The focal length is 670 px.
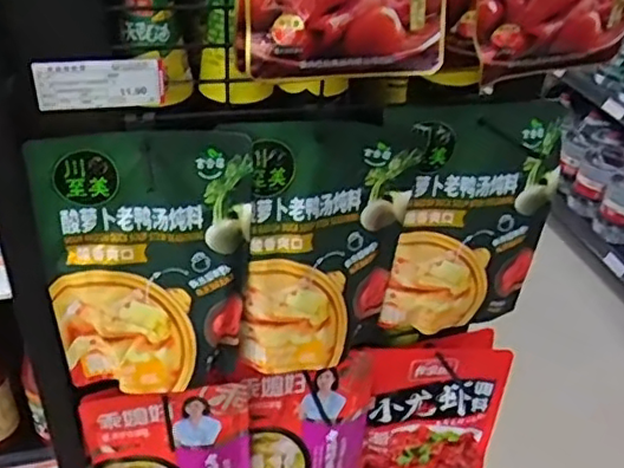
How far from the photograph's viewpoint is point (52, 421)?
0.689 metres

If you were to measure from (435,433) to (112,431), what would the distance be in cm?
38.8

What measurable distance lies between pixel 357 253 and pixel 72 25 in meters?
0.325

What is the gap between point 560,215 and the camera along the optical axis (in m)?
2.341

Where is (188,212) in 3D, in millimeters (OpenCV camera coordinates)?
(-107, -19, 585)

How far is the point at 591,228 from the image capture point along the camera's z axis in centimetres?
225.6

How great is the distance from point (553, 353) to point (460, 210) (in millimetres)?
1533

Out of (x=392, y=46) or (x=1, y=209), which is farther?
(x=1, y=209)

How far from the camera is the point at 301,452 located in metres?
0.793

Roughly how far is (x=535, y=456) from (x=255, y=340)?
133.4 cm

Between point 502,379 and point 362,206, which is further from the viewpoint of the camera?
point 502,379

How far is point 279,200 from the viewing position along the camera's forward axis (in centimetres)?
60.1

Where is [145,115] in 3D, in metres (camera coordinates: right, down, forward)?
(-0.134, -0.096, 0.543)

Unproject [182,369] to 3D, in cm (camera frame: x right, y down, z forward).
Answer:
(-12.3, 12.8, 63.7)

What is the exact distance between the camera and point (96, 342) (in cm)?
62.8

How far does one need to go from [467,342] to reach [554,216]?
1705 mm

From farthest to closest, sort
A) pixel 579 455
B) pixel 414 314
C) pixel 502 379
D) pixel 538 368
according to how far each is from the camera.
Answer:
pixel 538 368 > pixel 579 455 > pixel 502 379 > pixel 414 314

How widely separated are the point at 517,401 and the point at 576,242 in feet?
2.168

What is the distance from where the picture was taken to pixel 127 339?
24.39 inches

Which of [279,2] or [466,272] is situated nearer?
[279,2]

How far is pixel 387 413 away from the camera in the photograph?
2.694 feet

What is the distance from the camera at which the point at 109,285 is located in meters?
0.602

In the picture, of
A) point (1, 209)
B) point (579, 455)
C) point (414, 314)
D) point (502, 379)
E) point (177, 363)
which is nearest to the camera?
point (1, 209)
